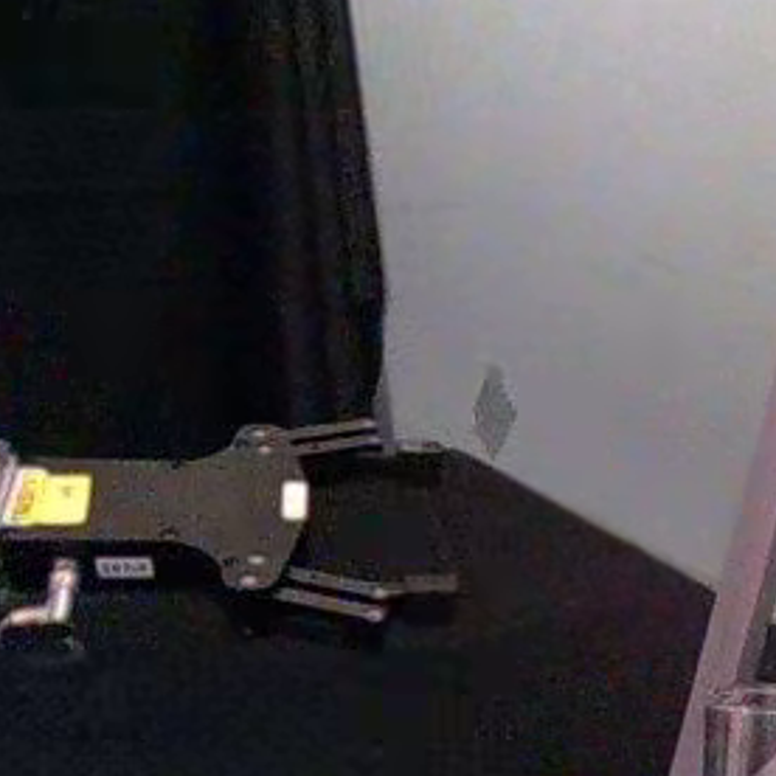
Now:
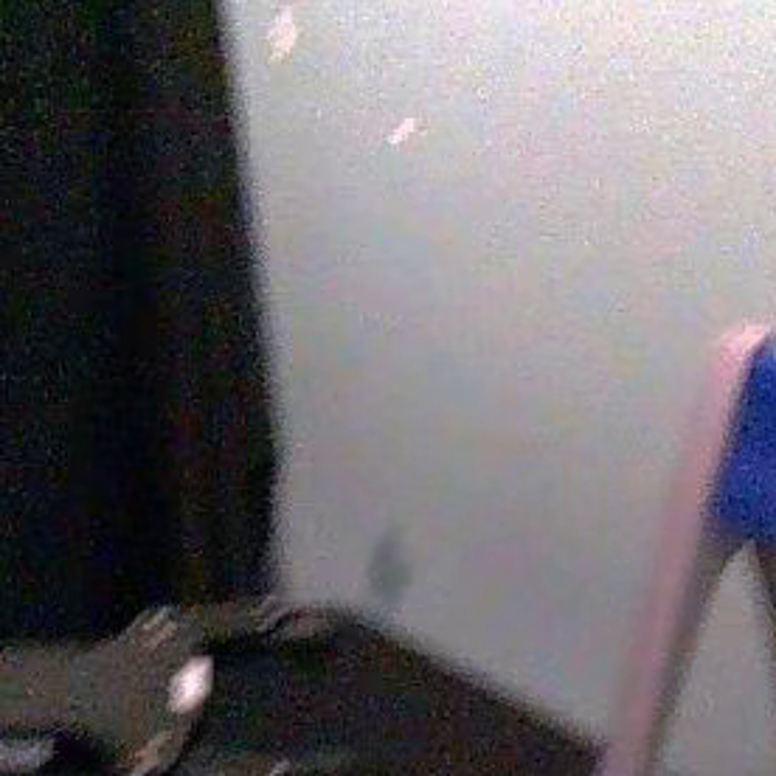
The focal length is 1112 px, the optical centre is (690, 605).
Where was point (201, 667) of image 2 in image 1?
[304, 486]
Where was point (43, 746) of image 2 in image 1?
[148, 558]
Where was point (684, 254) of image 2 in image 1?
out of view
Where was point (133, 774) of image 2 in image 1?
[238, 587]
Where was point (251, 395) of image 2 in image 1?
[357, 226]
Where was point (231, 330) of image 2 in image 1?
[336, 157]
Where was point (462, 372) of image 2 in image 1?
[572, 194]
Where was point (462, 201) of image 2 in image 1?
[573, 1]
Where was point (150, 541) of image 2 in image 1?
[260, 378]
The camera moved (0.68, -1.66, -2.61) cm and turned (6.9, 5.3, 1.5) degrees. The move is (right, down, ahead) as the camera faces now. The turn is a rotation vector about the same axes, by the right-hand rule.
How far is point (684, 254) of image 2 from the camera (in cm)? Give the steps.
In image 1: out of view, so can't triangulate
Depth by eye ≈ 58.1 cm
